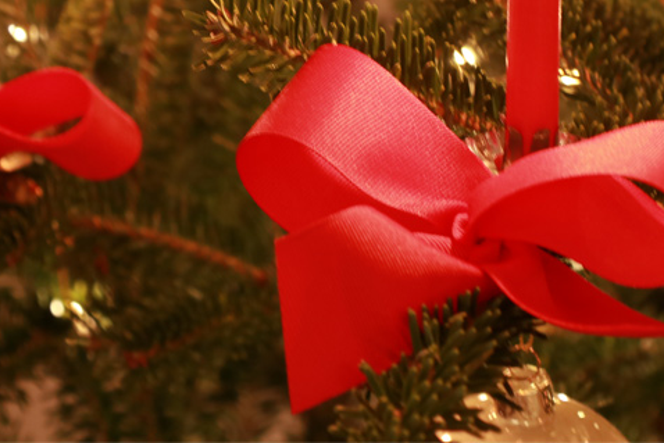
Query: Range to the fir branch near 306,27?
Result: 39.5 centimetres
